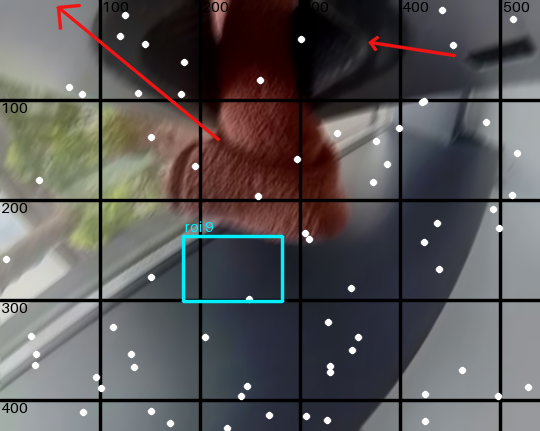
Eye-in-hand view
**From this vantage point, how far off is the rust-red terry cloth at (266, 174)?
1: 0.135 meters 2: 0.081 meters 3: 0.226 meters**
2

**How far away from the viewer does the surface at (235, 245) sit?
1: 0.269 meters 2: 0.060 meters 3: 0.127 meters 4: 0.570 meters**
3

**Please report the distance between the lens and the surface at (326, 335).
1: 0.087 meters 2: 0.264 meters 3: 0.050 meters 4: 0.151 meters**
1

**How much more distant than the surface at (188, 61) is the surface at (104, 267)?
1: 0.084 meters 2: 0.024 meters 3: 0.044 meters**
3

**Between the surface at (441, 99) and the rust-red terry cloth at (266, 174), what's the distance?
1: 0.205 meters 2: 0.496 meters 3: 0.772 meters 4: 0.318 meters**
1

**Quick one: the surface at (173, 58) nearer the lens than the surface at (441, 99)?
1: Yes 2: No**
1

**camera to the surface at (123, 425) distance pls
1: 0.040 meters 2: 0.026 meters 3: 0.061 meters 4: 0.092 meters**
3

